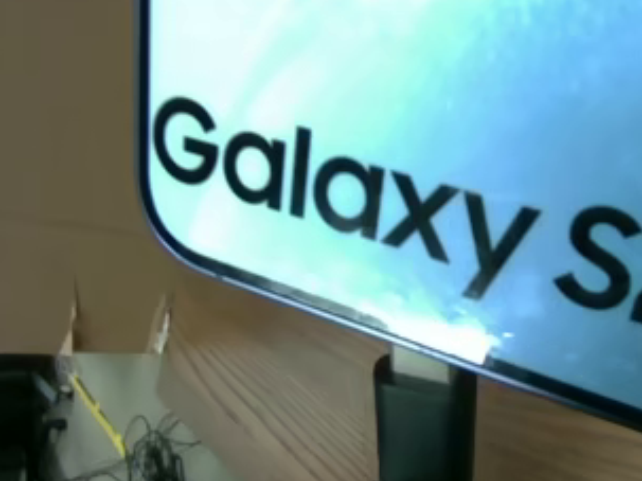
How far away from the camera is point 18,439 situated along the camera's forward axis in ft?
10.055

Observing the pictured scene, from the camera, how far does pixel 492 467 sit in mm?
458

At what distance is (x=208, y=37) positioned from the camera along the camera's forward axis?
0.067m

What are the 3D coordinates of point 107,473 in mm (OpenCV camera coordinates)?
(-754, 841, 2585)

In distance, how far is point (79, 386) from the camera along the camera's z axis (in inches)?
113.53

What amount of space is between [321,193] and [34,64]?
69.7cm

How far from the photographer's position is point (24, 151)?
71.6 cm

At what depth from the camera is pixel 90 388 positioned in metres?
2.800

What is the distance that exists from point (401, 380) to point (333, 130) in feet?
0.115

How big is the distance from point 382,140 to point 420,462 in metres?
0.043

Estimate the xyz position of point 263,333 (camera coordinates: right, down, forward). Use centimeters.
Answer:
(-5.4, 9.4, 70.8)

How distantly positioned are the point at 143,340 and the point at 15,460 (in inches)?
100.05

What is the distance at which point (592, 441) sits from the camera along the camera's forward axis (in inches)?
15.69

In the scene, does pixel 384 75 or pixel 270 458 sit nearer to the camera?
pixel 384 75

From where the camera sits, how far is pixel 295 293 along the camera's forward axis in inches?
2.75

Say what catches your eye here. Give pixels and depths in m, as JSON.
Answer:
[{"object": "phone", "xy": [575, 92], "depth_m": 0.050}]

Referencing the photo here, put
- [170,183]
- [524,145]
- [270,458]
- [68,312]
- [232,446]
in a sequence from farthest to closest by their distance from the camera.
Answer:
[68,312], [232,446], [270,458], [170,183], [524,145]

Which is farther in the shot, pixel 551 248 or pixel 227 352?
pixel 227 352
